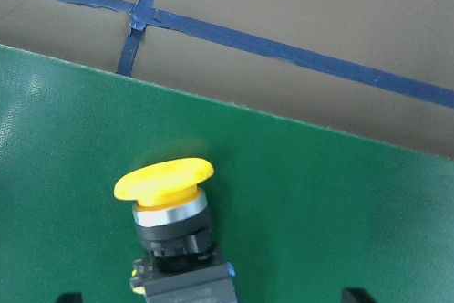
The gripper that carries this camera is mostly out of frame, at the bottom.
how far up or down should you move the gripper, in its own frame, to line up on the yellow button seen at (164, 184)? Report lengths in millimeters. 42 mm up.
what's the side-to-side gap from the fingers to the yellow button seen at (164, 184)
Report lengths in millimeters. 17 mm left.
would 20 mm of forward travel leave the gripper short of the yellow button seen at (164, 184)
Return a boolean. False
